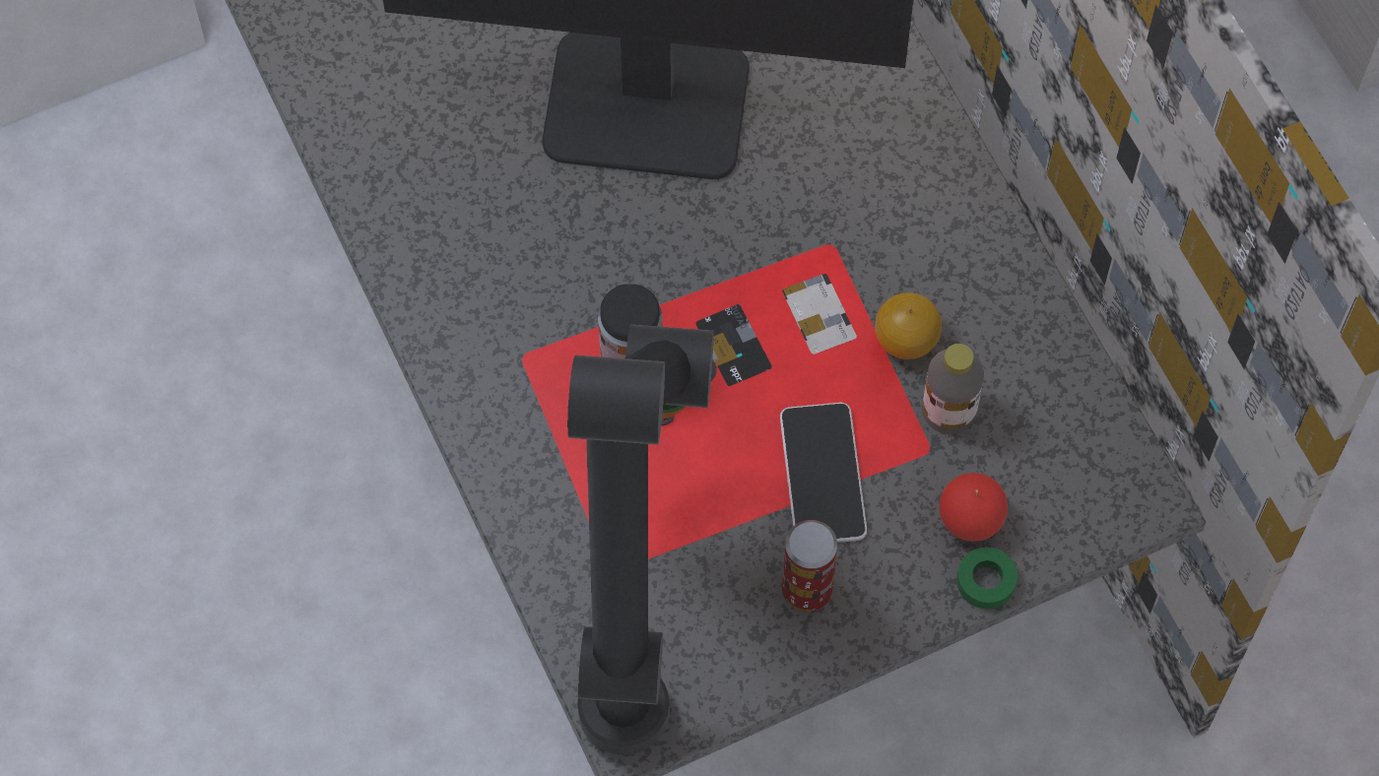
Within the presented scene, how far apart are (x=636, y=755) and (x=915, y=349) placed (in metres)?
0.533

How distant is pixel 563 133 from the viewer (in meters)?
3.435

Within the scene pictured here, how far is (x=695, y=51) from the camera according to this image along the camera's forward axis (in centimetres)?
347.9

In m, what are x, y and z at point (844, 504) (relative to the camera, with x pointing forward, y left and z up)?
(3.248, -0.165, -0.124)

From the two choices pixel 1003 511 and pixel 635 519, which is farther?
pixel 1003 511

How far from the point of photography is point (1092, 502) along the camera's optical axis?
3.257 m

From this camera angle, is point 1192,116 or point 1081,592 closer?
point 1192,116

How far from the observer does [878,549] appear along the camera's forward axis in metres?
3.236

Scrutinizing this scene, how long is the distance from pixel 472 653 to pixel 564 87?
97.1cm

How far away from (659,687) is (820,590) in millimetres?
212

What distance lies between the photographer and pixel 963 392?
3.203m

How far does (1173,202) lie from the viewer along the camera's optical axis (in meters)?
3.328

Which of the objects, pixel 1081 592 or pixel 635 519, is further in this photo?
pixel 1081 592

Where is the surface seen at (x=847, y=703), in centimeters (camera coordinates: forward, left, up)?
(408.8, -21.1, -42.2)

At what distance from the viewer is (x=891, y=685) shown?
4098 mm

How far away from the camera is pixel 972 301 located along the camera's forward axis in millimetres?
3357

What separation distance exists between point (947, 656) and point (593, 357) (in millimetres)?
1597
